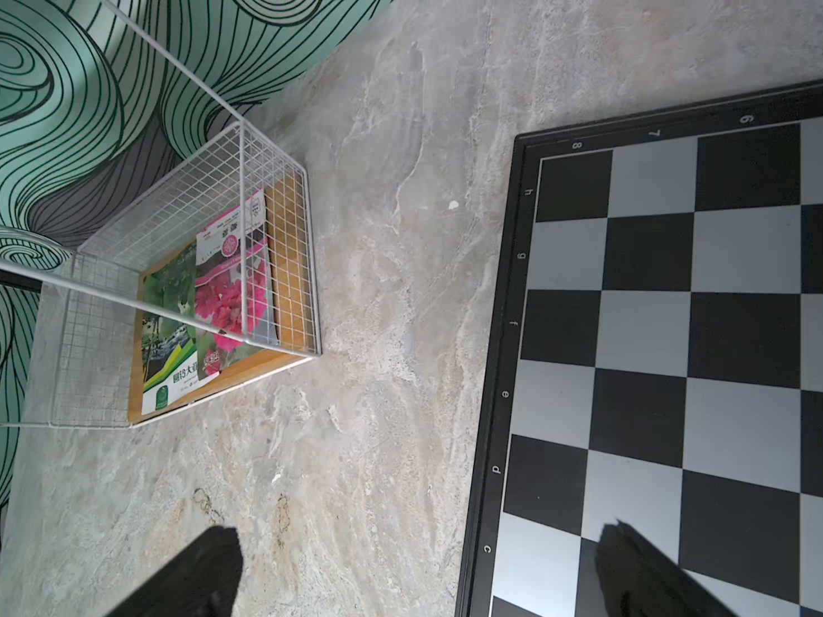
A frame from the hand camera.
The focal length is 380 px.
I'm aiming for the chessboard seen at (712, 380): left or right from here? right
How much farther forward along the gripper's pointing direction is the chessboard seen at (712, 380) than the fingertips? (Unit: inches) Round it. 3
